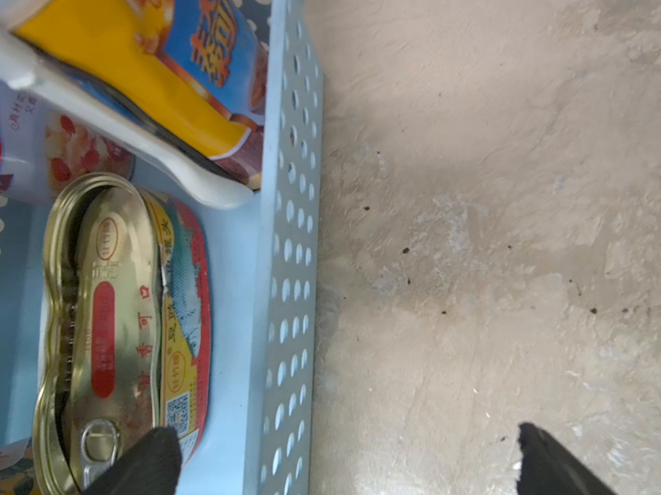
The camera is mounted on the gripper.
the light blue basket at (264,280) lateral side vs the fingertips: left
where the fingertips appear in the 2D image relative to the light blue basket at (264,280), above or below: below
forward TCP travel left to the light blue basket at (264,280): 2 in
